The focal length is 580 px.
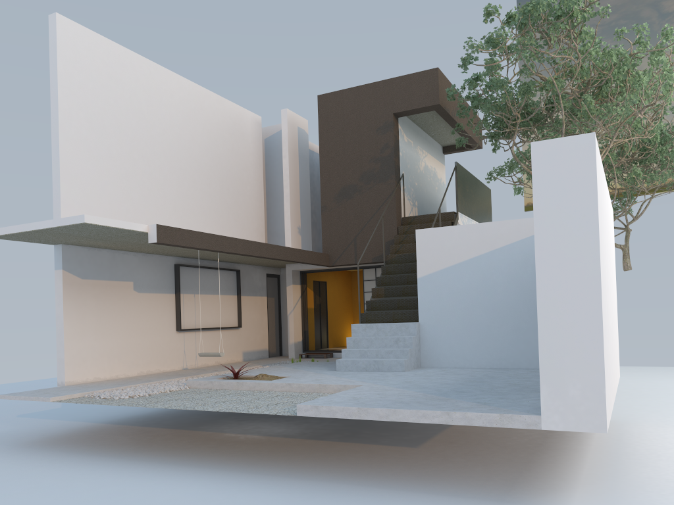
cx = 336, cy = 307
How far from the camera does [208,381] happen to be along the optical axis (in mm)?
8373

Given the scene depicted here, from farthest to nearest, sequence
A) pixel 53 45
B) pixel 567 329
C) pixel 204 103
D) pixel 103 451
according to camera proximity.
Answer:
pixel 204 103 > pixel 53 45 > pixel 103 451 > pixel 567 329

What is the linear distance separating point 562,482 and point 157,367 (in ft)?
24.7

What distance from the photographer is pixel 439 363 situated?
30.5 ft

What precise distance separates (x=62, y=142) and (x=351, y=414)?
6.68 meters

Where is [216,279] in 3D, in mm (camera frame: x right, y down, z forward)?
(-2539, -594, 12217)

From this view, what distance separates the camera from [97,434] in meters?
8.52

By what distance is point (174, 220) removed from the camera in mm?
11183

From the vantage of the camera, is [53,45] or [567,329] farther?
[53,45]

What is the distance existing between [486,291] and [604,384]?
450cm

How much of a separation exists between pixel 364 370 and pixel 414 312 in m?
1.39

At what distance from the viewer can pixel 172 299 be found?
11.1 m

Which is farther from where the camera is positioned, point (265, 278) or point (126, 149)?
point (265, 278)

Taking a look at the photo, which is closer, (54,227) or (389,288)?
(54,227)

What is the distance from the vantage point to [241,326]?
42.0ft

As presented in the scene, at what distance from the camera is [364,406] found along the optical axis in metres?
5.52

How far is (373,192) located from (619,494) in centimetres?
833

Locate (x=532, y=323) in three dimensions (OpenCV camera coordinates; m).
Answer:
(2.91, 0.24, 8.63)

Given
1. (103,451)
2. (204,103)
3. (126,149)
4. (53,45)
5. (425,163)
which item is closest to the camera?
(103,451)

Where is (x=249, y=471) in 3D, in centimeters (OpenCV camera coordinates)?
(-93, 175, 620)

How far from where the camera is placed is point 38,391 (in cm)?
825

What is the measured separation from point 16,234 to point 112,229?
1364mm

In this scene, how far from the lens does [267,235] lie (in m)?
14.7
